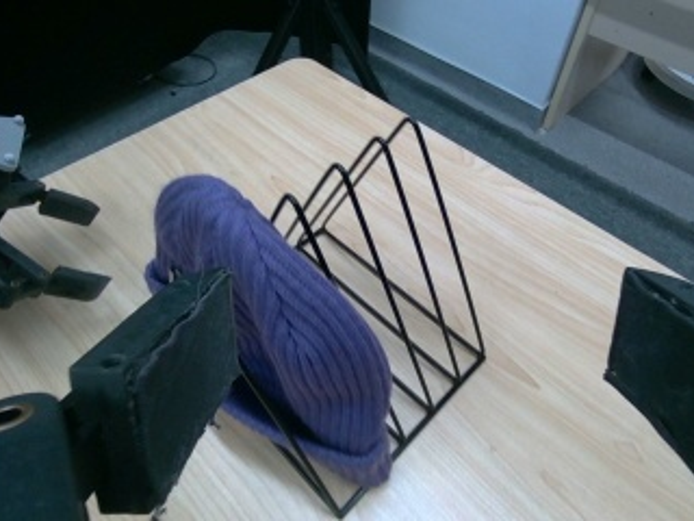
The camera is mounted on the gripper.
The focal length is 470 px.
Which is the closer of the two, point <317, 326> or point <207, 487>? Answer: point <317, 326>
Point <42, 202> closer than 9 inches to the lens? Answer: no
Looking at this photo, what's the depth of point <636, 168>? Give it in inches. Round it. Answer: approximately 53 inches
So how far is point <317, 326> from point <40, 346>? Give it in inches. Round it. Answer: approximately 11 inches
